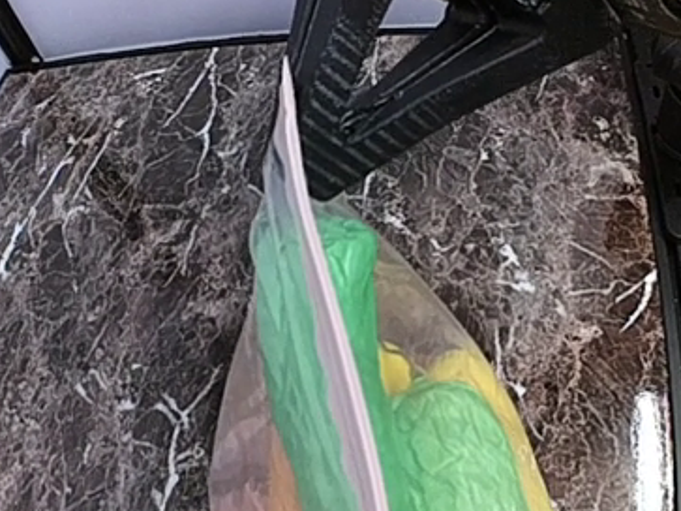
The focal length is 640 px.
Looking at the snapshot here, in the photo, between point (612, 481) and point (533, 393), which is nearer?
point (612, 481)

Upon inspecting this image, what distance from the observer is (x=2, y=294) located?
52.4cm

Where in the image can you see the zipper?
[327, 324]

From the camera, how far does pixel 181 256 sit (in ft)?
1.669

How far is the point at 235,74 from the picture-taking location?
2.038 feet

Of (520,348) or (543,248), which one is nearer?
(520,348)

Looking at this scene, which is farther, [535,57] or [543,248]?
[543,248]

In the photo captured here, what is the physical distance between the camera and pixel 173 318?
479mm

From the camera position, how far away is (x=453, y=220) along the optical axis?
480mm

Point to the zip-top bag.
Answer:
[242, 459]

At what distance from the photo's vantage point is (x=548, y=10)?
12.3cm

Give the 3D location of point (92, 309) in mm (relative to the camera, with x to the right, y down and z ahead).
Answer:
(-202, 43, 497)

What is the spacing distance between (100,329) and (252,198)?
0.537 feet

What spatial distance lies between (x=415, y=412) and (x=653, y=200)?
358 mm

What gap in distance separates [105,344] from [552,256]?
13.55 inches

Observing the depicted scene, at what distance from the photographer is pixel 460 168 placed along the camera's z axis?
505 mm

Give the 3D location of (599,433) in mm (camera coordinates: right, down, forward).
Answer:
(163, 112, 374)

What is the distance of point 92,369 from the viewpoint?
0.467 m

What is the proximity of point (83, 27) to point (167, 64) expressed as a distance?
182 millimetres
